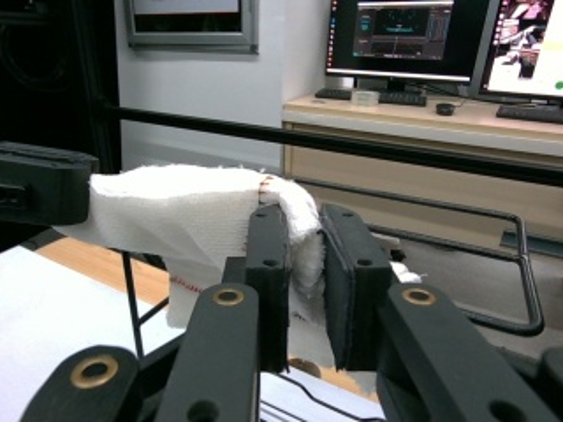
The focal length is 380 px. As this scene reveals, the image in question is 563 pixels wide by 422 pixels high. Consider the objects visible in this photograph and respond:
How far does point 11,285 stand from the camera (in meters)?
0.57

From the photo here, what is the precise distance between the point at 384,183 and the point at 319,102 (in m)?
0.40

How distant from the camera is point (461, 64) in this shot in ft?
4.90

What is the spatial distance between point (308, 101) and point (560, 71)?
2.823 feet

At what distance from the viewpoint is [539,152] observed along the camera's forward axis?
1129 millimetres

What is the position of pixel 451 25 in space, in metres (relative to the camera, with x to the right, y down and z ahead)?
(0.646, -0.707, 1.468)

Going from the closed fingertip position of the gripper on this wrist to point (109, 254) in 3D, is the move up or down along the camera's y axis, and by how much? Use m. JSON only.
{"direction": "down", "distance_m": 0.073}

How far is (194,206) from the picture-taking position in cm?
12.8

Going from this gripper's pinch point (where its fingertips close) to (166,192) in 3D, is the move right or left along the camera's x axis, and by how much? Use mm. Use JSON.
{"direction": "left", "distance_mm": 46}

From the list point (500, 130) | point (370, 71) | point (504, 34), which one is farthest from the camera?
point (370, 71)

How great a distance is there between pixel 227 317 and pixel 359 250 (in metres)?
0.03

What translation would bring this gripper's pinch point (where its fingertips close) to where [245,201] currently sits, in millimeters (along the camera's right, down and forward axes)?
(-16, -9, 6)

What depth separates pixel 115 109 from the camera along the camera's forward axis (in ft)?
4.75

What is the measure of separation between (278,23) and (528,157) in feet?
3.00

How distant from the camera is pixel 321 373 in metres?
0.46

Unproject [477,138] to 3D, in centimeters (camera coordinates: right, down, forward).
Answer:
(59.9, -22.3, 118.4)

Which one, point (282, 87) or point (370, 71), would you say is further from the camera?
point (370, 71)

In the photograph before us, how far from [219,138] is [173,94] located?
289 mm

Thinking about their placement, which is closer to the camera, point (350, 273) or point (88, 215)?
point (350, 273)

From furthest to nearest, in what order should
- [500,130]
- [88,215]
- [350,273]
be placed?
[500,130] > [88,215] > [350,273]

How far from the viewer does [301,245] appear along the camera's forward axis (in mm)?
84

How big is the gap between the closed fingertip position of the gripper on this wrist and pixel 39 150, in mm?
119

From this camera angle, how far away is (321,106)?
4.735 feet

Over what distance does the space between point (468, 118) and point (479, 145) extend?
0.14m

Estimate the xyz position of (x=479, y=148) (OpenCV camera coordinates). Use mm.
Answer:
(612, -193, 1200)

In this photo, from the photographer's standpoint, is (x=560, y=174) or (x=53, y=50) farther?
(x=53, y=50)

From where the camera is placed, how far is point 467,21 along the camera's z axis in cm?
143.9
